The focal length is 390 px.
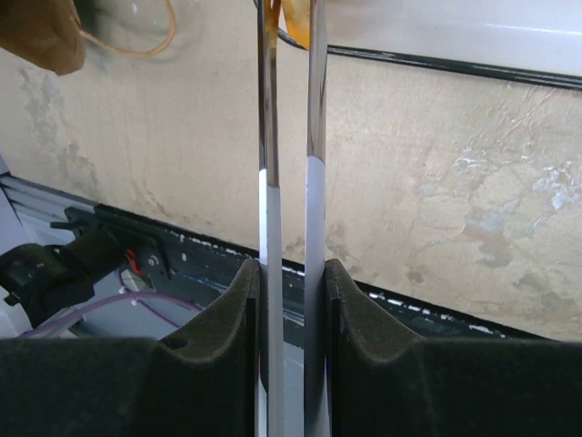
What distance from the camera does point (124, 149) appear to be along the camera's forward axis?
43.9 centimetres

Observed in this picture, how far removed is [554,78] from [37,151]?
607 mm

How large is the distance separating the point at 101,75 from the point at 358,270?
0.316 meters

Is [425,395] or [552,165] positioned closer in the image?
[425,395]

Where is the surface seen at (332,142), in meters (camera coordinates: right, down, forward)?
(0.031, -0.056, 0.291)

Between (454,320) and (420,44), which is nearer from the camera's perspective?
(420,44)

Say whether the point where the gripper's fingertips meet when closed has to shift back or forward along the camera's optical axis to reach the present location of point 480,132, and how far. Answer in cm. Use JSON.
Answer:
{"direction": "forward", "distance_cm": 8.3}

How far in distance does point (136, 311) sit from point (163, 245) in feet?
0.692

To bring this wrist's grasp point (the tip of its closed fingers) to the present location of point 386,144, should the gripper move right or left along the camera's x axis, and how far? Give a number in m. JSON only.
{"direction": "right", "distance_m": 0.064}

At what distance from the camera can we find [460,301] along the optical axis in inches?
11.93

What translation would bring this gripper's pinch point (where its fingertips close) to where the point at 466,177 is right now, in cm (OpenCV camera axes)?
(11.2, -4.5, 10.2)

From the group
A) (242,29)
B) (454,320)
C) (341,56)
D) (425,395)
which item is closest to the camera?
(425,395)

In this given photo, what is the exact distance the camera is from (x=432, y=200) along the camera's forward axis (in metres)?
0.273

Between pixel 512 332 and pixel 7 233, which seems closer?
pixel 512 332

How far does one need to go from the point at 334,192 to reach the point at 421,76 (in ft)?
0.368

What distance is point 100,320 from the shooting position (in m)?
0.755

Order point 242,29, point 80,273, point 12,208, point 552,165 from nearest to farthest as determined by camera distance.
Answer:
point 552,165, point 242,29, point 80,273, point 12,208

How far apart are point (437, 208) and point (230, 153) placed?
18.4 centimetres

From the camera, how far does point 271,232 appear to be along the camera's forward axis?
13.5cm

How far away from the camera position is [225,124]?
0.340 m

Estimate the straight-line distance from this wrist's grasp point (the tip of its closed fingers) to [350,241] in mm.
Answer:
189

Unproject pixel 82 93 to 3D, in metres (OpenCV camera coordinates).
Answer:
(-0.225, -0.135, 0.427)

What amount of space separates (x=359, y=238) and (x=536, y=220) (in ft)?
0.422

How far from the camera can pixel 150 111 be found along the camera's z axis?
0.383 meters

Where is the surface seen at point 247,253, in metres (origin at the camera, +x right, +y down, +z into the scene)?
(-0.046, 0.037, 0.417)

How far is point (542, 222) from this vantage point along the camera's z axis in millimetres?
240

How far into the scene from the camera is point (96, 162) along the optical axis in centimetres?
48.4
